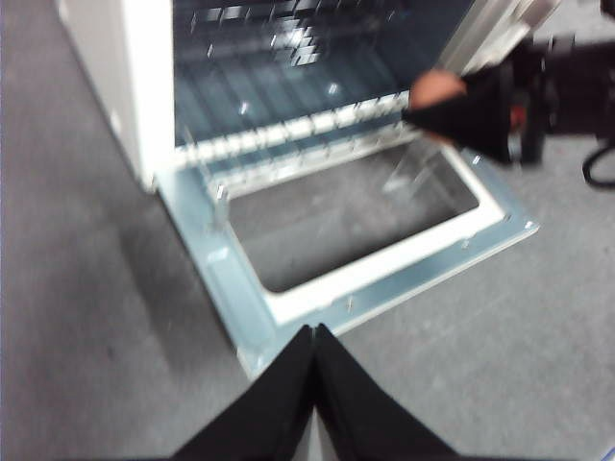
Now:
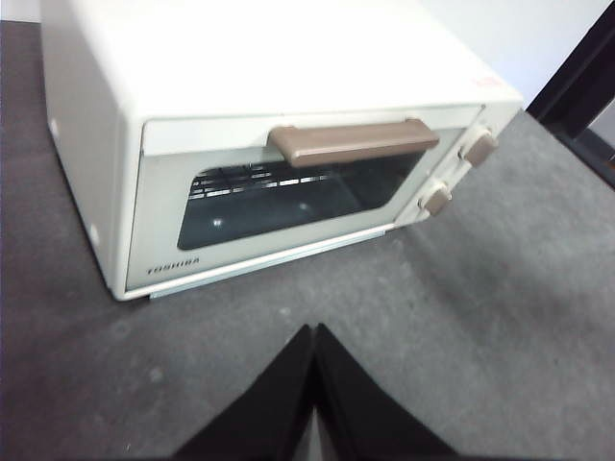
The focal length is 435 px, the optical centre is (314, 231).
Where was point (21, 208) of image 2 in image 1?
[42, 103]
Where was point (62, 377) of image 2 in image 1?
[103, 266]
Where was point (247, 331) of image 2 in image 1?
[279, 222]
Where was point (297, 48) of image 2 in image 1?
out of view
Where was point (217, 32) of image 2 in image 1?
out of view
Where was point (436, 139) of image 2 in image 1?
out of view
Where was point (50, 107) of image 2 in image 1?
out of view
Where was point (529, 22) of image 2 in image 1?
out of view
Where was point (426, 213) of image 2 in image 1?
hidden
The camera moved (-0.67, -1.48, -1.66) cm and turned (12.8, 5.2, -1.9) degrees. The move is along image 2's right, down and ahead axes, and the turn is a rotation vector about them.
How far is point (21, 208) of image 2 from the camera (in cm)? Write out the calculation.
In image 1: (42, 103)
Lens distortion: small
With the camera's turn undone = (42, 103) rotated by (-12.8, -5.2, 1.9) degrees = (0, 189)
Shift in x = 0 - 21 = -21 px
Pixels from centre = 0 - 314 = -314 px
Depth = (focal length · move right - pixels from centre · move ahead) / shift = (435 · (-0.67) - (-314) · (-1.66)) / (-21) = (-291.45 - 521.24) / (-21) = -812.69 / (-21) = 38.7 cm
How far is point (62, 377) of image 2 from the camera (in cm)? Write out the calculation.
In image 1: (103, 266)
Lens distortion: small
With the camera's turn undone = (103, 266) rotated by (-12.8, -5.2, 1.9) degrees = (38, 363)
Shift in x = 38 - 62 = -24 px
Pixels from centre = 38 - 314 = -276 px
Depth = (focal length · move right - pixels from centre · move ahead) / shift = (435 · (-0.67) - (-276) · (-1.66)) / (-24) = (-291.45 - 458.16) / (-24) = -749.61 / (-24) = 31.2 cm
